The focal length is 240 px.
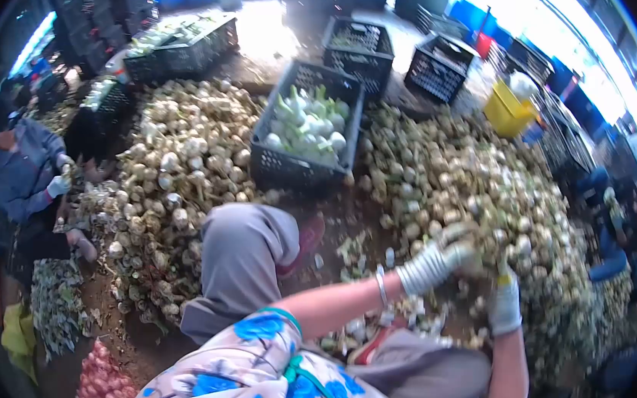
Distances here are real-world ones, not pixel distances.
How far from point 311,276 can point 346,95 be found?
0.703 meters

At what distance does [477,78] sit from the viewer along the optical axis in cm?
142.6

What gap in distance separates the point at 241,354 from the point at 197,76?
1296 mm

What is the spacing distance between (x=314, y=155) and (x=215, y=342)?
0.640 m

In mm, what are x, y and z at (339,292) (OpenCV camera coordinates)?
(30, 132, 314)

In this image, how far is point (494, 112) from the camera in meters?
1.100

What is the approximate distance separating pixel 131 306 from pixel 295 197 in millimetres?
793

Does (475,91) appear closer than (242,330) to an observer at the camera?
No

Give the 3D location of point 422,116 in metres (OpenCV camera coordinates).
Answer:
(0.494, -0.393, 0.990)

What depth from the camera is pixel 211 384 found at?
5.17 inches

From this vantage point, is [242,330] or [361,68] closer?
[242,330]

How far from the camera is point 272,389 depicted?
15.2 cm

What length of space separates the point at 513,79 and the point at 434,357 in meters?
1.431

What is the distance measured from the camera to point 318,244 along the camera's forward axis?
2.588 feet

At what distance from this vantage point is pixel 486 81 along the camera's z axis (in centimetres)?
144.8

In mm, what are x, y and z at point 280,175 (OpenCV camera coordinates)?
(-125, -80, 772)

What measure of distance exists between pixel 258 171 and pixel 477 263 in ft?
2.243

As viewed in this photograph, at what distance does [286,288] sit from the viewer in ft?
2.382

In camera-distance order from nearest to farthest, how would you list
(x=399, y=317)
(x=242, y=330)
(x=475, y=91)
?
(x=242, y=330), (x=399, y=317), (x=475, y=91)

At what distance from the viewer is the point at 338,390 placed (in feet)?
0.674

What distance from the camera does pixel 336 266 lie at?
767 mm

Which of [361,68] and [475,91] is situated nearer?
[361,68]

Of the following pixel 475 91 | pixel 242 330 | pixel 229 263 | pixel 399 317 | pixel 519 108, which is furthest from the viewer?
pixel 475 91
